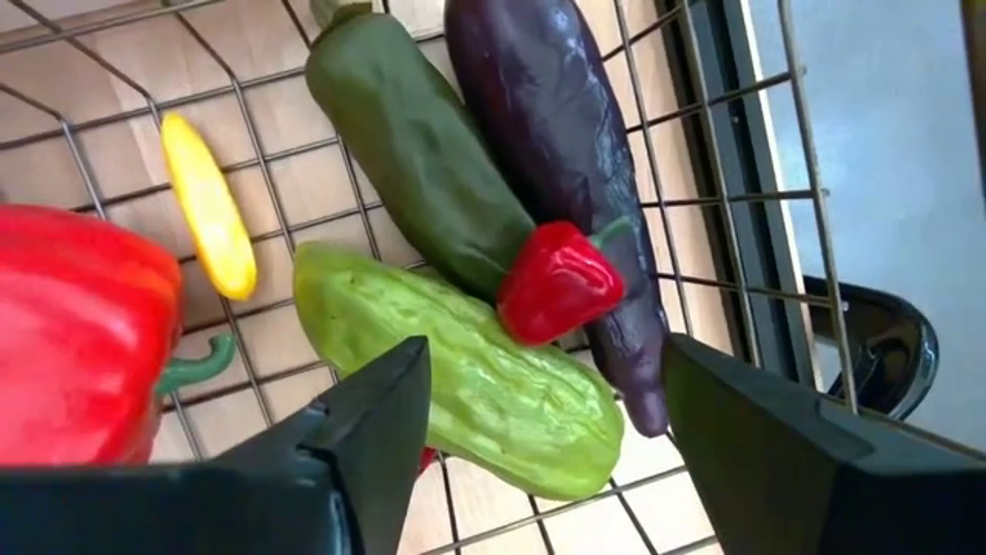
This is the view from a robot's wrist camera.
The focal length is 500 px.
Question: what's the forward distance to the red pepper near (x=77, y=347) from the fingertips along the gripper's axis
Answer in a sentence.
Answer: The forward distance from the fingertips along the tool axis to the red pepper near (x=77, y=347) is 0.007m.

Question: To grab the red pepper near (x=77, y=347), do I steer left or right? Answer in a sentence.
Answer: For alignment with the red pepper near (x=77, y=347), the direction of travel is left.

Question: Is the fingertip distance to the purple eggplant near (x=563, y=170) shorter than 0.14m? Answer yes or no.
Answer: Yes.

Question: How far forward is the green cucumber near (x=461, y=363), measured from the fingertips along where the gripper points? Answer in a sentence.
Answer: The approach depth from the fingertips to the green cucumber near (x=461, y=363) is about 0.033m.

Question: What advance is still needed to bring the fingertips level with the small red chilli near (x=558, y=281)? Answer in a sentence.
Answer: The small red chilli near (x=558, y=281) lies ahead of the gripper tips, along the gripper axis, by 0.034m.

